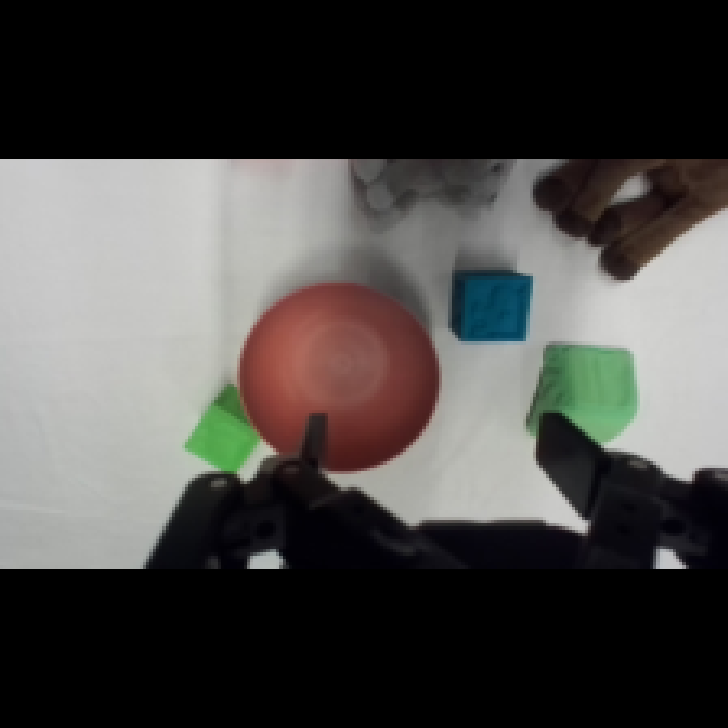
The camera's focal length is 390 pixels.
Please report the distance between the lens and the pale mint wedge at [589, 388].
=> about 36.4 cm
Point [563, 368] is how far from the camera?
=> about 37.5 cm
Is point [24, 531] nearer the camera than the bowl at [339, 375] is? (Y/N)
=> N
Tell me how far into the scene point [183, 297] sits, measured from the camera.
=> about 38.5 cm
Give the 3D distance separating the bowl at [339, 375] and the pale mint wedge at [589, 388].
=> about 23.9 cm
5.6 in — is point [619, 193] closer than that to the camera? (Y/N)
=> N
